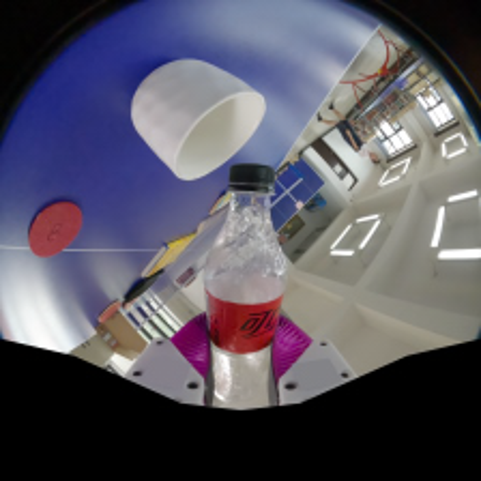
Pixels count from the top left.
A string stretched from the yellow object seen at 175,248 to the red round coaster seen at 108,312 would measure 17 in.
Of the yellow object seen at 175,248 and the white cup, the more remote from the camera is the yellow object.
